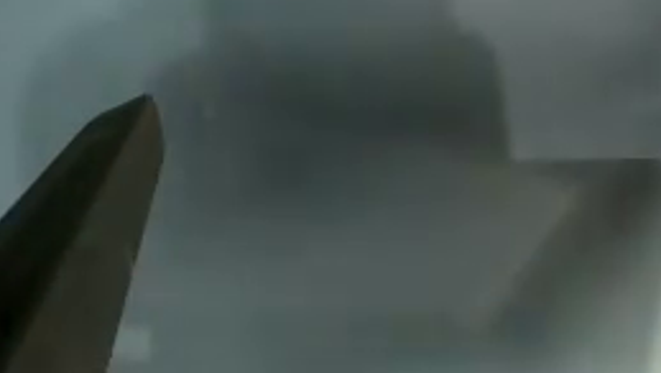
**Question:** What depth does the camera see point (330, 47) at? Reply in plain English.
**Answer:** Depth: 0.158 m.

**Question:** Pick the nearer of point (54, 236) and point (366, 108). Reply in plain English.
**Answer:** The closer one is point (54, 236).

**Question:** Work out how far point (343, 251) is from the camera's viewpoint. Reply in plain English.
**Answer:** Close to 0.153 m.

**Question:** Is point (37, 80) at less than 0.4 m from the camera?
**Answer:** yes

